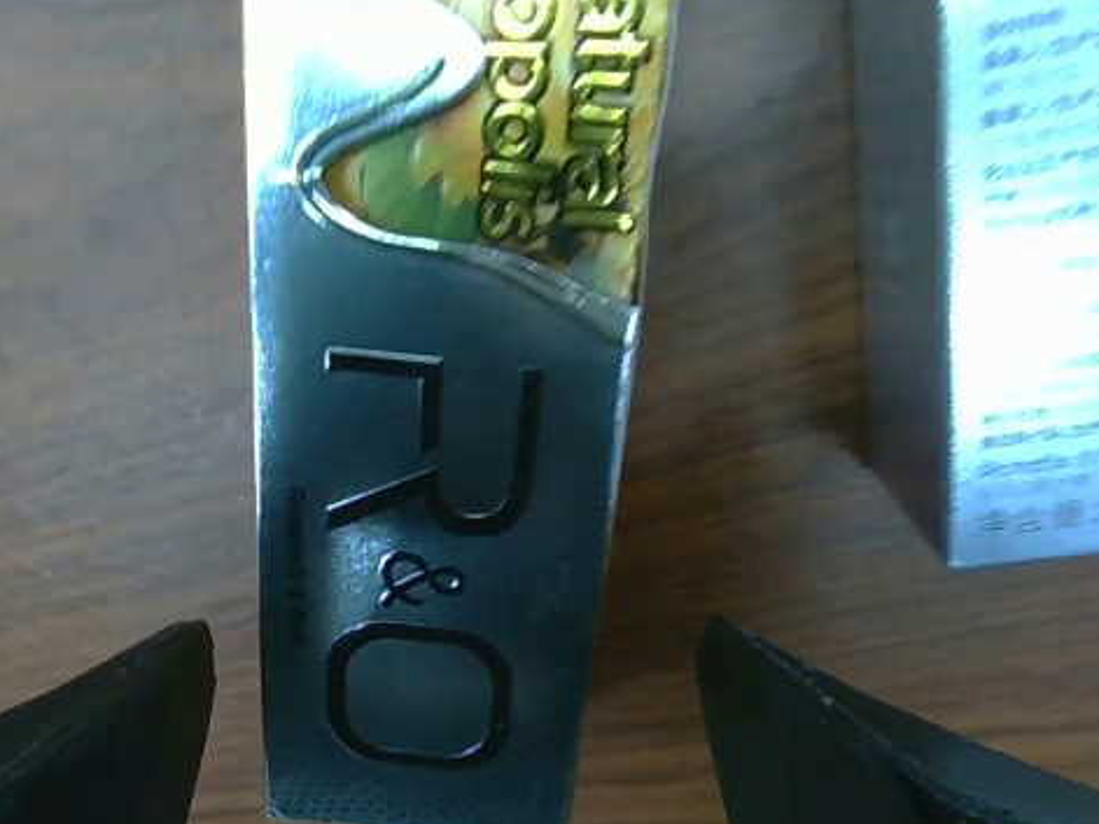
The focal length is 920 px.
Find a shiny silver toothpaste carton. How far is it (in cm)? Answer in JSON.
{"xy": [456, 110], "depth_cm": 9.8}
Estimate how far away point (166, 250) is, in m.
0.148
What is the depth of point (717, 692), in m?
0.142
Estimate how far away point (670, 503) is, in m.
0.155
